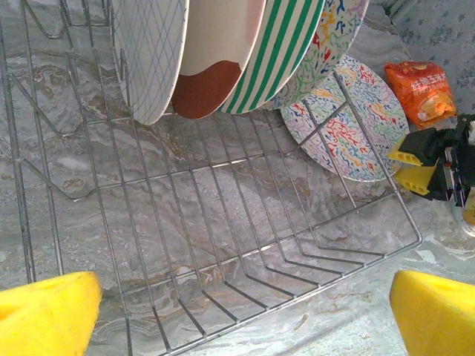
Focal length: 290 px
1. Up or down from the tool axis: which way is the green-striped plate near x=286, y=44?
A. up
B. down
A
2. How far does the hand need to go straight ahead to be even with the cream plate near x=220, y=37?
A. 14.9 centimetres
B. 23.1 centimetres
B
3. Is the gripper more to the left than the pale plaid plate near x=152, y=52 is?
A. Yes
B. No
B
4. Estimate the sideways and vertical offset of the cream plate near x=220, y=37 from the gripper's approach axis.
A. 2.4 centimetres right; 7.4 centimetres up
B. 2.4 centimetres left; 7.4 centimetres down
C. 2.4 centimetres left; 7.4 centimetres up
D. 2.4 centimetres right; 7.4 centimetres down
C
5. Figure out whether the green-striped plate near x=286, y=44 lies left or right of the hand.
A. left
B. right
B
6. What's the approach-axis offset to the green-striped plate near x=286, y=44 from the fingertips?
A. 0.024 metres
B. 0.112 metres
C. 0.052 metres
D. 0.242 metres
D
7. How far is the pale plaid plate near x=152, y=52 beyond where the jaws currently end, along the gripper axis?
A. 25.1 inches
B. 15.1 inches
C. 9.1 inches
C
